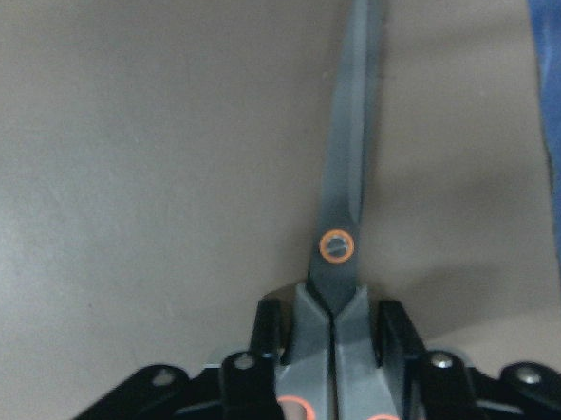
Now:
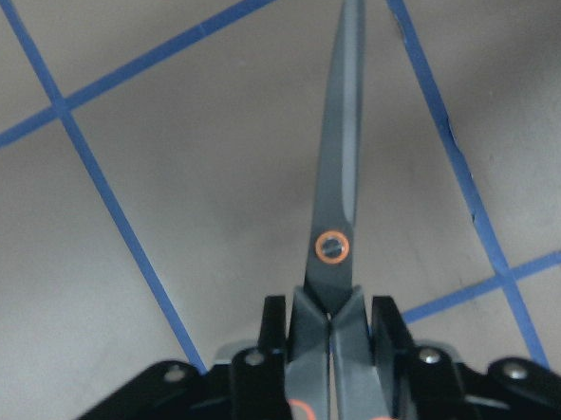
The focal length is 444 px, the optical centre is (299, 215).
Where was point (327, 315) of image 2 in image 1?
moved
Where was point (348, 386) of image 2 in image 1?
moved
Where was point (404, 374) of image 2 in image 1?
on the gripper
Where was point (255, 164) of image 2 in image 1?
out of view
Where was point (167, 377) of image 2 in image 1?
on the gripper
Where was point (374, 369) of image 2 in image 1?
moved
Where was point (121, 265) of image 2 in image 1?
out of view
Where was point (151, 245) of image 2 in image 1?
out of view
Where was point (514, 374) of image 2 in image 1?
on the gripper
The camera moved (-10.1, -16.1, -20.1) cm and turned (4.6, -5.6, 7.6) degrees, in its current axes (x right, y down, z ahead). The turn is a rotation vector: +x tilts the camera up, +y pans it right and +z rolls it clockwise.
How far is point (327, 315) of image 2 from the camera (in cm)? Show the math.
Same point in image 1: it moved, so can't triangulate
Depth ≈ 14.4 cm
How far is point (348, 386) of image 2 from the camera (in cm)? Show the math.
Same point in image 1: it moved, so can't triangulate
Depth ≈ 13.4 cm
